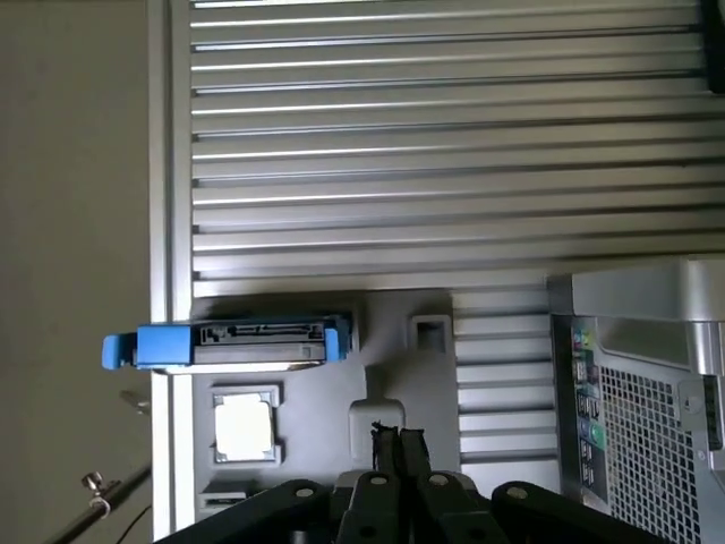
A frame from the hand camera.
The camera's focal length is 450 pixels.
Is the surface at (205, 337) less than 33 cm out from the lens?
yes
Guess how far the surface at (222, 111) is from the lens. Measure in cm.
39.0
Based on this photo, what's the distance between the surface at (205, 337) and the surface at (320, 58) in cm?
28.3
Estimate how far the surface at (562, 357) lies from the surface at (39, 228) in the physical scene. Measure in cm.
143.9
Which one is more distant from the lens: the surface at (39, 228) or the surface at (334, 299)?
surface at (39, 228)
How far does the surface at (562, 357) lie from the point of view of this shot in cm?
35.3
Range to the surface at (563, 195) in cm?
38.1
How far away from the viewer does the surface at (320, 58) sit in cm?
39.1
